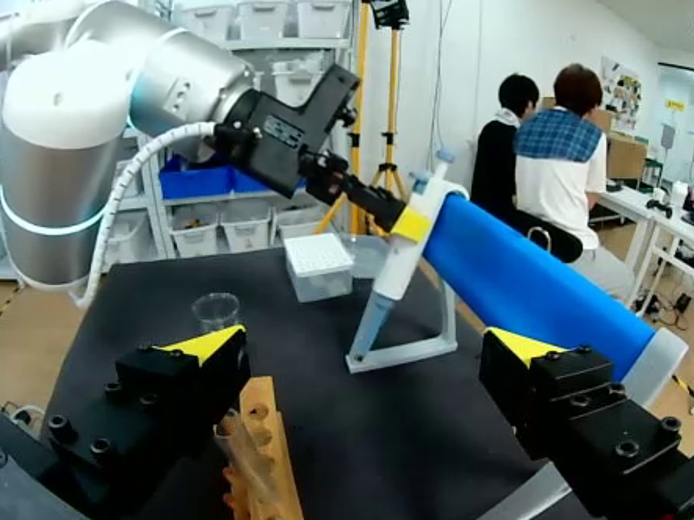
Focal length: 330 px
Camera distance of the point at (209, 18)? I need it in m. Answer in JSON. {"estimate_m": 1.326}
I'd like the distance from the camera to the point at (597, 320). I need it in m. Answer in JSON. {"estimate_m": 0.138}
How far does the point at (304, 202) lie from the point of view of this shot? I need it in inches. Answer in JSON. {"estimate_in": 91.3}
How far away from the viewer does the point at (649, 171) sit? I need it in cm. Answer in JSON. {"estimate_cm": 258.3}
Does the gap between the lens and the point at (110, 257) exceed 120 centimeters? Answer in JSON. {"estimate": true}
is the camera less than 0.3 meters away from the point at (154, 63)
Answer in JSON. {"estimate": true}
